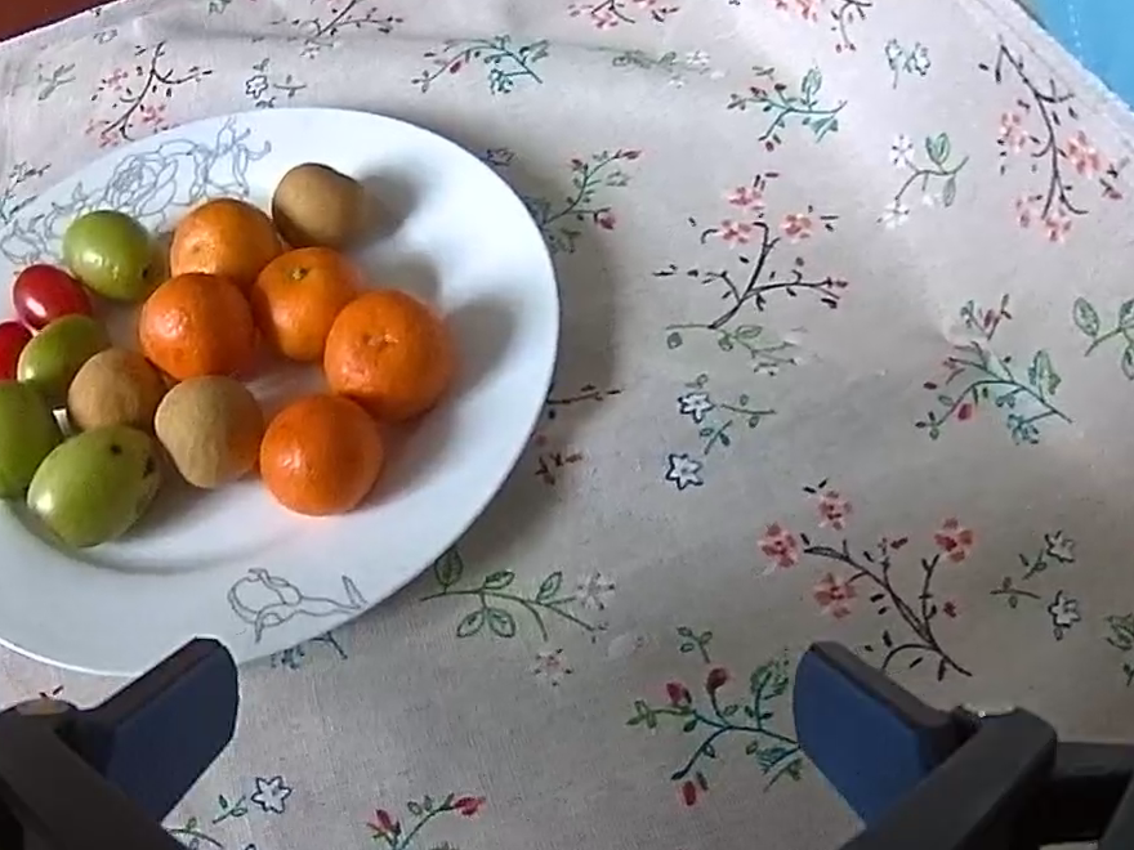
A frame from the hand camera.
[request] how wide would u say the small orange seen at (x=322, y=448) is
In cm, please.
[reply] In reality, the small orange seen at (x=322, y=448) is 3.1 cm wide.
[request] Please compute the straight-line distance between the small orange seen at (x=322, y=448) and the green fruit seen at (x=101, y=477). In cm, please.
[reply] The real-world distance between the small orange seen at (x=322, y=448) and the green fruit seen at (x=101, y=477) is approximately 5.9 cm.
